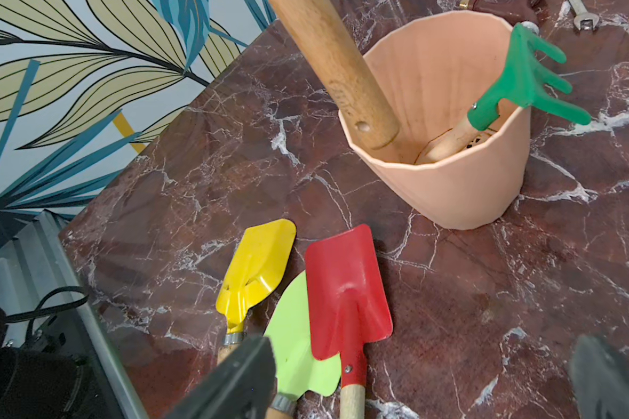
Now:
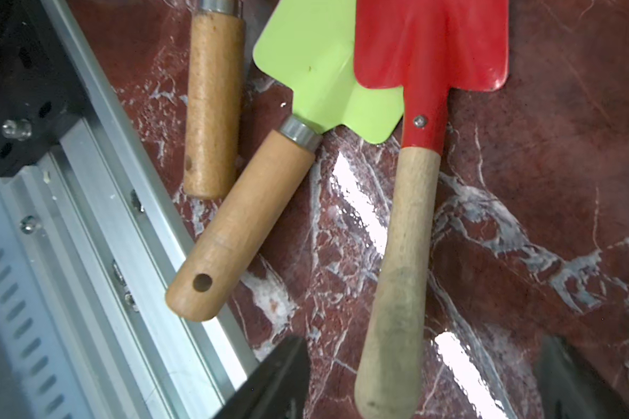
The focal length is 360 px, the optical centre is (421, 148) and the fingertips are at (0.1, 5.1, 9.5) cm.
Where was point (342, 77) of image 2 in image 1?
[305, 358]
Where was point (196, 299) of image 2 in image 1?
out of view
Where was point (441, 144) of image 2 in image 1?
[364, 380]
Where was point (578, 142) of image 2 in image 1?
[436, 350]
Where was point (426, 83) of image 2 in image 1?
[349, 345]
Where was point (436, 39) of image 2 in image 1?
[353, 318]
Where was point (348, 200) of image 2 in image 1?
out of view
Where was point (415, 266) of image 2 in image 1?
out of view
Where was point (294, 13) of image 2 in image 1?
[276, 330]
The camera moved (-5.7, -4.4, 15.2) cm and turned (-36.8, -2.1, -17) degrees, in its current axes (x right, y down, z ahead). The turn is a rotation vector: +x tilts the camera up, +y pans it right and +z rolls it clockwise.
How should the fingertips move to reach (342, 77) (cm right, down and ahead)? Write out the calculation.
In image 1: (305, 358)
Lens distortion: small, but non-square pixels can throw off triangulation
Depth by eye ~ 16.9 cm
Right of the camera ~ -3.7 cm
Down from the camera ~ -3.1 cm
Offset = (right, down, depth) - fingertips = (-3.7, -3.1, 16.9) - (0.1, 5.1, 9.5) = (-3.8, -8.2, 7.4) cm
Between the fingers? no
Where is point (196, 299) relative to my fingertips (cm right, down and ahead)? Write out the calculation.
In image 1: out of view, so can't triangulate
Depth by eye ~ 14.6 cm
Right of the camera ~ -9.2 cm
Down from the camera ~ 5.7 cm
Offset = (right, down, depth) - fingertips = (-9.2, 5.7, 14.6) - (0.1, 5.1, 9.5) = (-9.3, 0.6, 5.1) cm
Between the fingers? no
